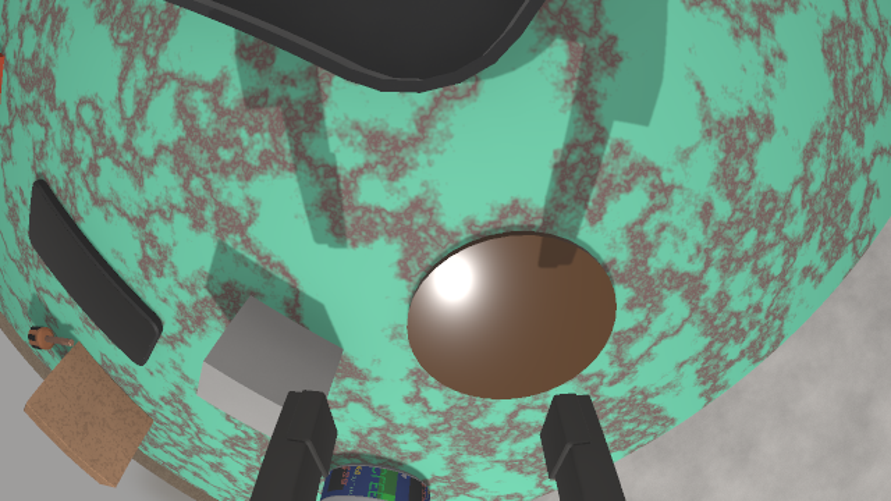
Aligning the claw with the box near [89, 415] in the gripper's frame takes 30 cm left and 11 cm down.
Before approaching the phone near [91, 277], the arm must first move 22 cm left and 1 cm up.
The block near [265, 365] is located 8 cm from the end effector's fingertips.
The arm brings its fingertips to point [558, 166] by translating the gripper 4 cm right, 6 cm up and 6 cm forward.
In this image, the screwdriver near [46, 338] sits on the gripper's left.
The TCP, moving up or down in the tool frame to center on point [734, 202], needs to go 6 cm up.
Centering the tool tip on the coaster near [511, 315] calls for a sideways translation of 3 cm right.
